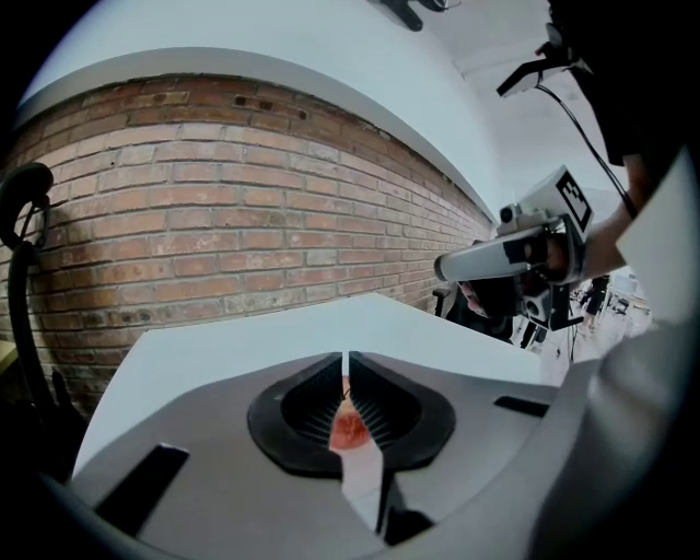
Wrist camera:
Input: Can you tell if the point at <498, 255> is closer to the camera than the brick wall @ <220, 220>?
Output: Yes.
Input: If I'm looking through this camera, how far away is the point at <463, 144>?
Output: ~29.6 inches.
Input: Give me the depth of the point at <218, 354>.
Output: ~9.8 inches.
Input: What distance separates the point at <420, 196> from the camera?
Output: ~29.7 inches.
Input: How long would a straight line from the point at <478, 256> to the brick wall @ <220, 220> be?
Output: ~18.6 inches.
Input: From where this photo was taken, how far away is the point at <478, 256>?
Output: ~4.3 inches.
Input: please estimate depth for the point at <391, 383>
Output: ~2.9 inches.
